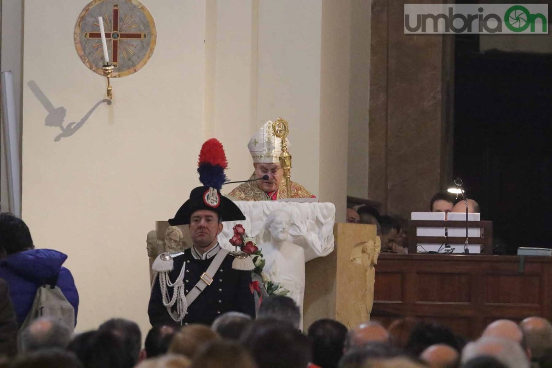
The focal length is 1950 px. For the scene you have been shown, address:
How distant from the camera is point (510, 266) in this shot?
52.6ft

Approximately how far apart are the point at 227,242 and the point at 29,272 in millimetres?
2340

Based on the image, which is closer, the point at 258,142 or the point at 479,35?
the point at 258,142

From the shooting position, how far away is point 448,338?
680cm

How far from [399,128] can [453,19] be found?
64.0 inches

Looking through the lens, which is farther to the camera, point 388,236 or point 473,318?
point 388,236

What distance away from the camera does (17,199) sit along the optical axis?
16812 mm

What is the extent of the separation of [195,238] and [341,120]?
9.62m

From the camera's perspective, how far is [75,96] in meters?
17.4

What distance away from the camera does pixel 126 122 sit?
688 inches

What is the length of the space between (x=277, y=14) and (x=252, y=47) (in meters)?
0.38

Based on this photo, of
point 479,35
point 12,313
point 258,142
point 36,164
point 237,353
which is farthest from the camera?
point 479,35

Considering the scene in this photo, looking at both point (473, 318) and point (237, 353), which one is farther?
point (473, 318)

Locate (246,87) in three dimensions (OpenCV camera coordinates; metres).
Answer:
(-0.27, -0.89, 18.02)

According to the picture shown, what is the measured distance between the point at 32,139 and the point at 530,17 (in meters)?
9.93

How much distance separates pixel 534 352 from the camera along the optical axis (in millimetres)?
7043

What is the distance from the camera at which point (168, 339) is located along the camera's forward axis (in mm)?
7016

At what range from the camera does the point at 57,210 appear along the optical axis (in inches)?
683

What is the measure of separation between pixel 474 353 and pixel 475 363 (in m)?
0.29

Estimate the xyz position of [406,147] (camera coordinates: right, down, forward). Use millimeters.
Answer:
(1666, -460, 24859)

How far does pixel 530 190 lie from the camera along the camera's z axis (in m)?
26.3

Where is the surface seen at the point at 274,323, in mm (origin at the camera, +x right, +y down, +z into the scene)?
(-4, 441, 6176)

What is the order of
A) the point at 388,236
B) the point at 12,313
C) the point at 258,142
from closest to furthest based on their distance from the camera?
the point at 12,313 → the point at 258,142 → the point at 388,236
